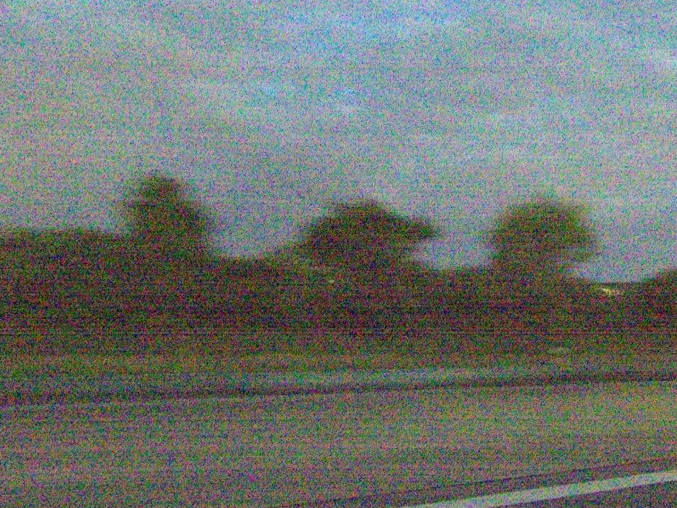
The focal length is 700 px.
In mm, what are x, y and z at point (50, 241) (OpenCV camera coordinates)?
(-10574, -393, 27195)

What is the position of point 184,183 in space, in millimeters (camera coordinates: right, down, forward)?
(-6258, -2727, 29941)

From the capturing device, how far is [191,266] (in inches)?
1170

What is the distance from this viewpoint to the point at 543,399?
6659 millimetres

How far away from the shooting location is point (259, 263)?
31548 mm

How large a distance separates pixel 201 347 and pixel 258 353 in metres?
2.28

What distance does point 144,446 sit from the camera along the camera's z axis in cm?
510

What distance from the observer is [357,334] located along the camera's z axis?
107ft

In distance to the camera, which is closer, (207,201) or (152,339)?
(152,339)

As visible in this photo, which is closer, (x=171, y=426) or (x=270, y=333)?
(x=171, y=426)

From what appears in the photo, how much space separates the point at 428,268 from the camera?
3390 cm

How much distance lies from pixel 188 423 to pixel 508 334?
1274 inches

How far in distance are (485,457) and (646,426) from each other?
2197 mm

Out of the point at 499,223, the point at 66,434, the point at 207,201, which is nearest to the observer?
the point at 66,434

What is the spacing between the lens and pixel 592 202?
36.6 m

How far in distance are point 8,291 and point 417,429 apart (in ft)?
79.7

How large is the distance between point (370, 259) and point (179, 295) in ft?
29.0

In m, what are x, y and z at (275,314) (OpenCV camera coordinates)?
(-2.68, 2.55, 30.42)

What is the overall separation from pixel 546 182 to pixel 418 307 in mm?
9758

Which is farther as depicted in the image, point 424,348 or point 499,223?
point 499,223

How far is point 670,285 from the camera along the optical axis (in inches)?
1631

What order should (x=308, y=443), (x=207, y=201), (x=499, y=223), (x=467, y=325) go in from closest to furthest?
(x=308, y=443) < (x=207, y=201) < (x=467, y=325) < (x=499, y=223)

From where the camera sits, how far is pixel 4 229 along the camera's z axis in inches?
1058
